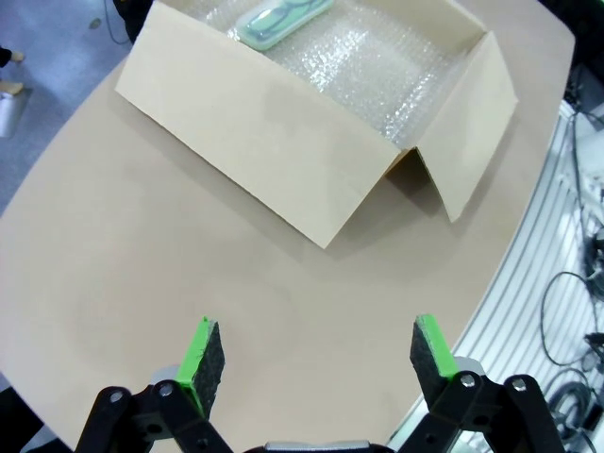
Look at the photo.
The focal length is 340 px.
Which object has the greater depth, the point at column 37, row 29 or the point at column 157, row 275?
The point at column 37, row 29
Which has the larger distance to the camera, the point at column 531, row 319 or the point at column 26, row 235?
The point at column 531, row 319
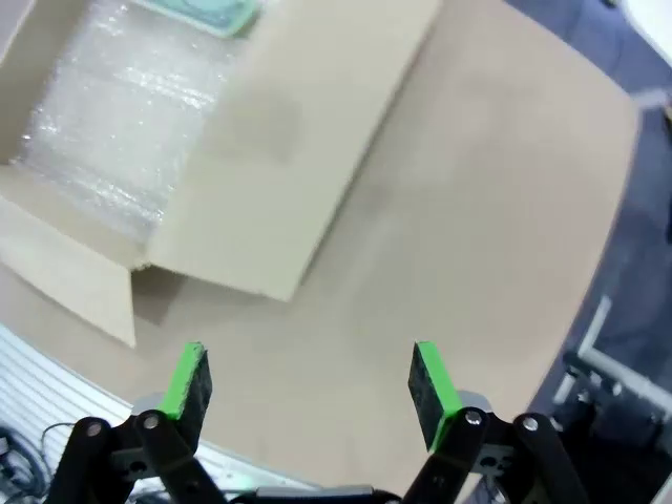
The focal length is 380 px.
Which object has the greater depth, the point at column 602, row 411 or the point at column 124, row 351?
The point at column 602, row 411
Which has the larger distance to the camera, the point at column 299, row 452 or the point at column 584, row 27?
The point at column 584, row 27
